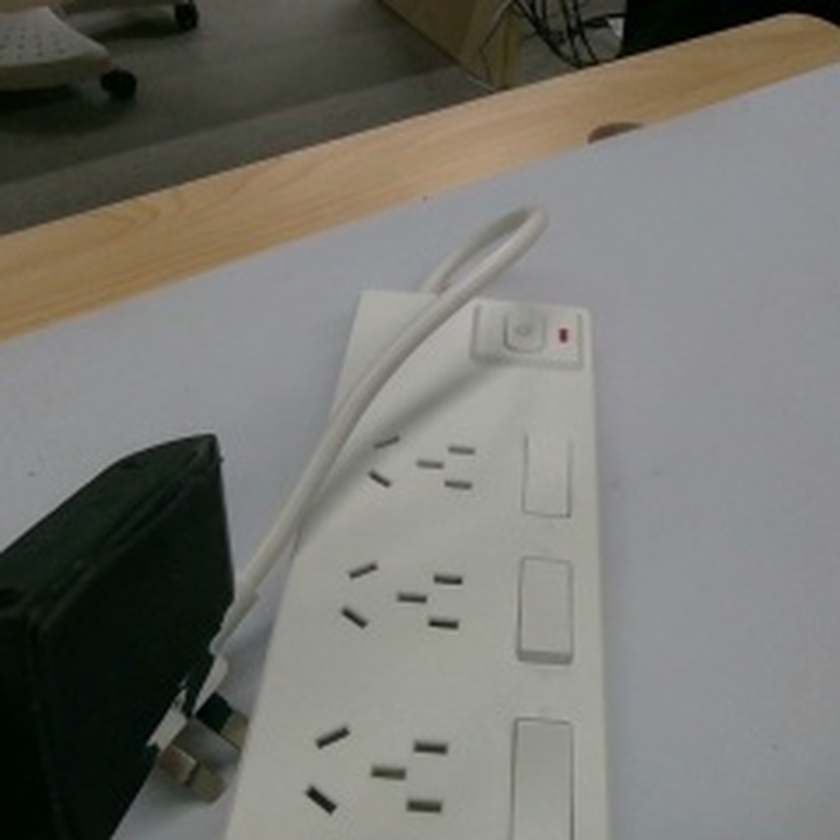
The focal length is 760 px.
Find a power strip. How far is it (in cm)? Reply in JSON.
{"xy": [428, 722], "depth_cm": 18.2}
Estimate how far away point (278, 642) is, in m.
0.193
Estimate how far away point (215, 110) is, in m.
1.612
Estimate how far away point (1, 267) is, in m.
0.344
